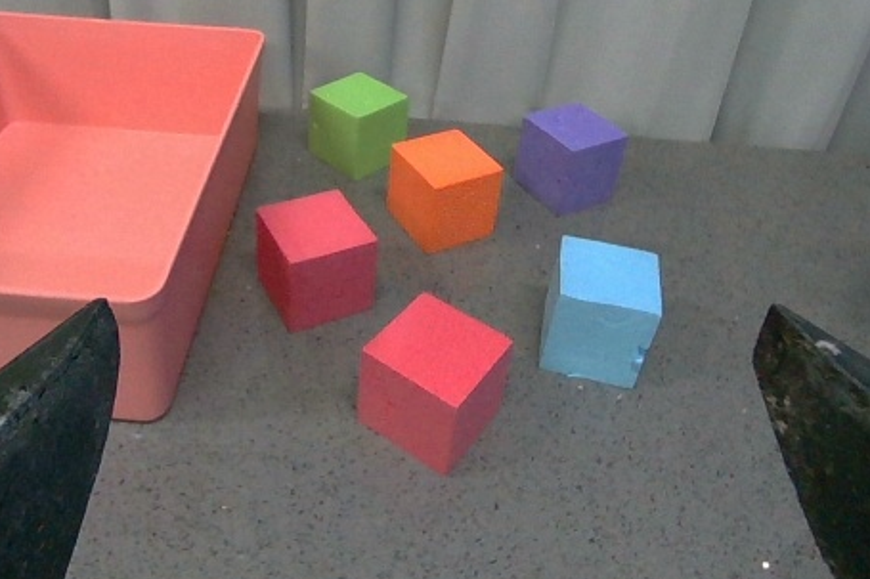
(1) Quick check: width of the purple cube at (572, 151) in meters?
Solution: 0.082 meters
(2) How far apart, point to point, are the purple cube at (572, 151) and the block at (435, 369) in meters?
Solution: 0.255 meters
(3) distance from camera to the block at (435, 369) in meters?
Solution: 0.393 meters
